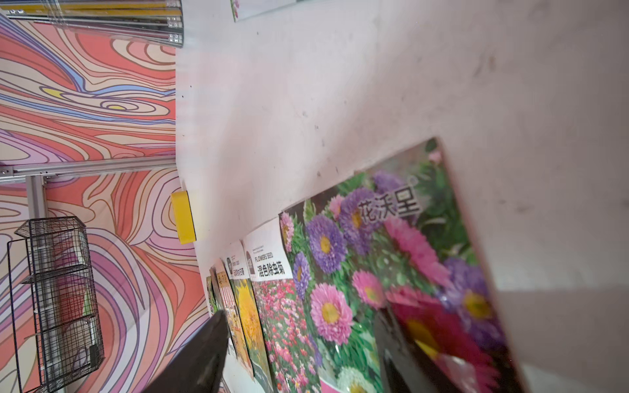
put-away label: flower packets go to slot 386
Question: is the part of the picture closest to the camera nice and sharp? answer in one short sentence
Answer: no, the nearest parts look soft and a bit blurry.

Question: how far sideways is the aster packet at 374,259 from the tool tip
(Unit: metres)
Answer: Right: 0.030 m

Question: How far is the aster packet at 374,259 from the tool's pointing line, up or down, in the wrist camera image, in metres?
Answer: Up: 0.022 m

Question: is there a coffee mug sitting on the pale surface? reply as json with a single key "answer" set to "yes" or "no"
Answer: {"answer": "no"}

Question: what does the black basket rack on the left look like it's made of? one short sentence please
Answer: it looks like it's made of thin black metal wire.

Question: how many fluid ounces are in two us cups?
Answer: 16 fluid ounces

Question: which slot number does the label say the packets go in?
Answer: slot 386

